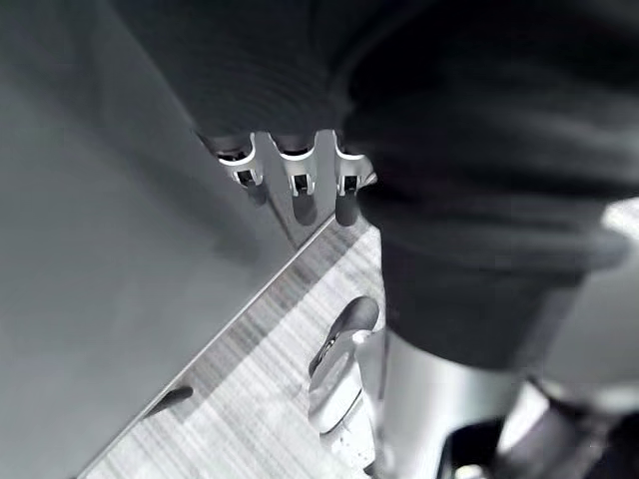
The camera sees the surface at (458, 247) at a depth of 6.5cm.
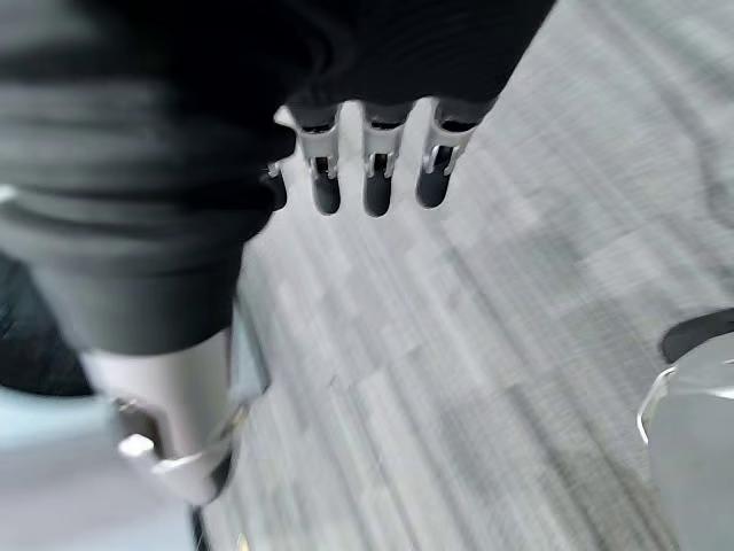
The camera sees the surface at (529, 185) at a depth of 62.3cm.
